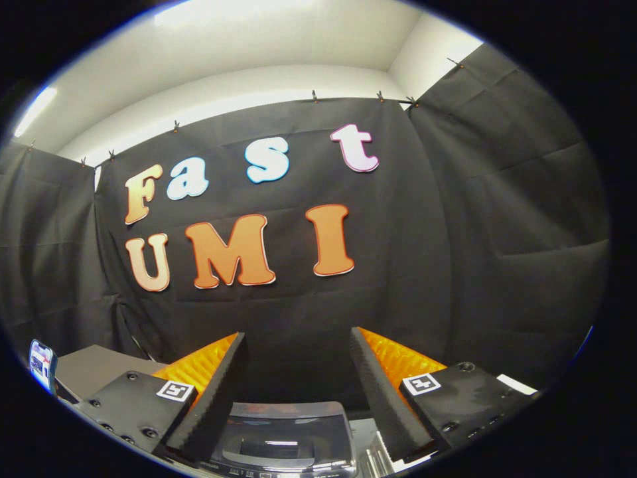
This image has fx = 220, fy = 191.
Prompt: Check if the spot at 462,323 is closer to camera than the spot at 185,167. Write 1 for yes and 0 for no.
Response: 1

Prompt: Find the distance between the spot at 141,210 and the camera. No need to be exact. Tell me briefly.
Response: It's roughly 911 mm from the lens.

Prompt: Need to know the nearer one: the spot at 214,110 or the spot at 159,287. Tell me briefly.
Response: The spot at 159,287 is closest.

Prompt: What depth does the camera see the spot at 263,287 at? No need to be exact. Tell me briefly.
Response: About 872 mm from the camera.

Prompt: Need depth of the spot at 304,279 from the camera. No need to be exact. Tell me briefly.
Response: Estimated at 878 mm.

